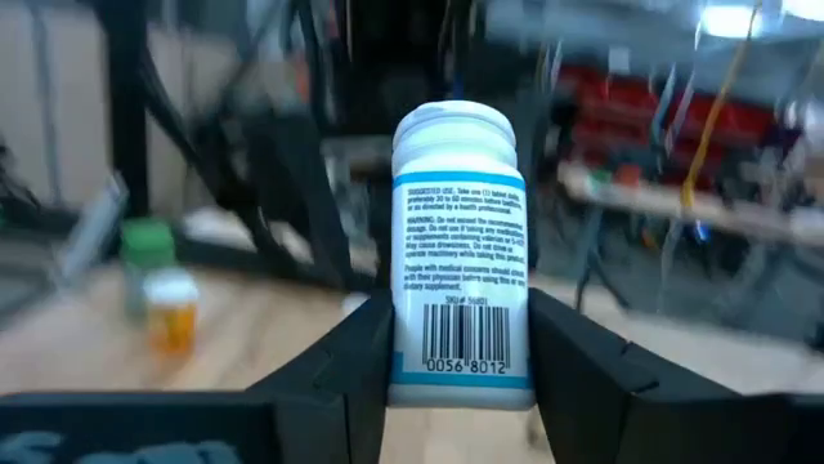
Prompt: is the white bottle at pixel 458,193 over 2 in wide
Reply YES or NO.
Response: NO

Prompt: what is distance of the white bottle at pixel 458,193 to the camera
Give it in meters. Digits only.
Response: 0.098

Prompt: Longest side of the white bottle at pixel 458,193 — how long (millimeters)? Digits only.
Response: 74

